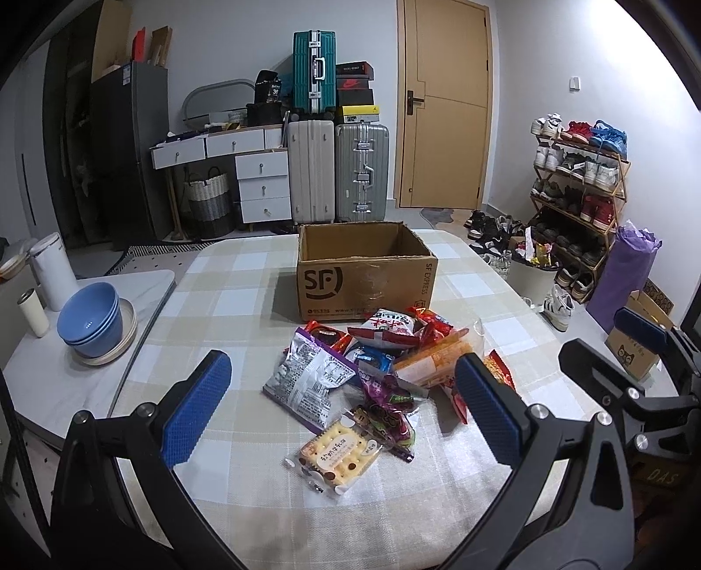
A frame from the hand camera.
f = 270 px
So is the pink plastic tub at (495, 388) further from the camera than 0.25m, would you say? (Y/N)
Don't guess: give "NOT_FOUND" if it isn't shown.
NOT_FOUND
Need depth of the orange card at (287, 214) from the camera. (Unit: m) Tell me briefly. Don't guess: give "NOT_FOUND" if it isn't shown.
NOT_FOUND
Distance of the checked tablecloth at (246, 290) from camera < 1.2m? (Y/N)
Don't guess: give "NOT_FOUND" if it isn't shown.
Y.
ok so the silver-purple bag at (309, 384) and the surface at (523, 119), which one is further away from the camera in this shot
Tell me briefly. Don't guess: give "NOT_FOUND" if it isn't shown.
Probably the surface at (523, 119).
Say how far the surface at (415, 144) is from the surface at (338, 75). (Unit: m) Tell me briefly.
Close to 1.19m.
